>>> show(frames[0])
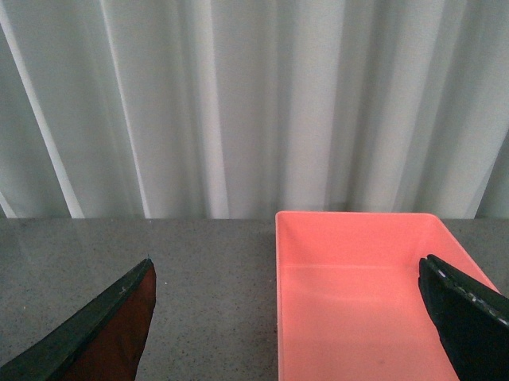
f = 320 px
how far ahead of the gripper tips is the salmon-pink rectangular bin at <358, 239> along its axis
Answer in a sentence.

For the fingertips to be even with the salmon-pink rectangular bin at <358, 239>, the arm must advance 33.3 centimeters.

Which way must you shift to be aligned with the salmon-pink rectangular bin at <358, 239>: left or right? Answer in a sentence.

Measured against the claw, the salmon-pink rectangular bin at <358, 239> lies right.

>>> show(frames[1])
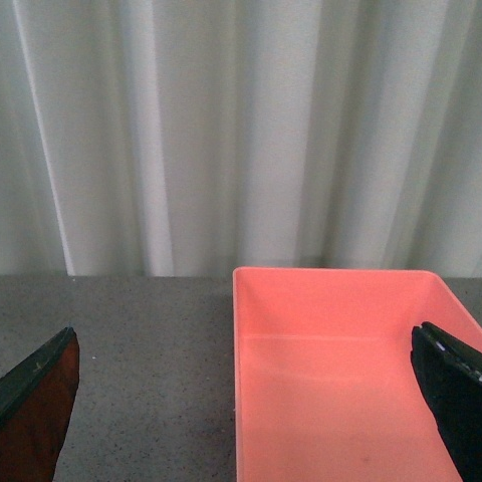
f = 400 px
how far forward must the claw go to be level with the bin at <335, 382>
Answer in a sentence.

In the gripper's forward direction, the gap from the tips to the bin at <335, 382> measures 25.0 centimeters.

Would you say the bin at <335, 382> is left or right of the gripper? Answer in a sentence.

Relative to the gripper, the bin at <335, 382> is on the right.

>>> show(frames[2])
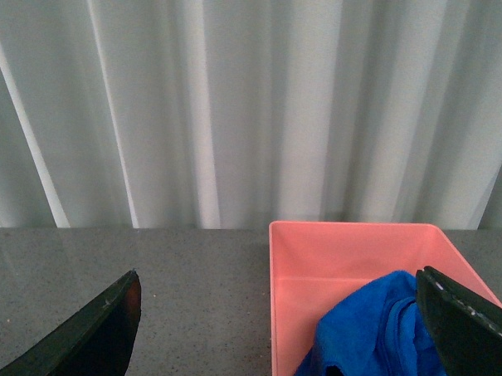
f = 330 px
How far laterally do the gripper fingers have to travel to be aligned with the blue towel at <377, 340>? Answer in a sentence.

The lateral move that lines the hand up with the blue towel at <377, 340> is 14.4 centimeters right.

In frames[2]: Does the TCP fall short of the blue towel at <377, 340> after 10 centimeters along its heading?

yes

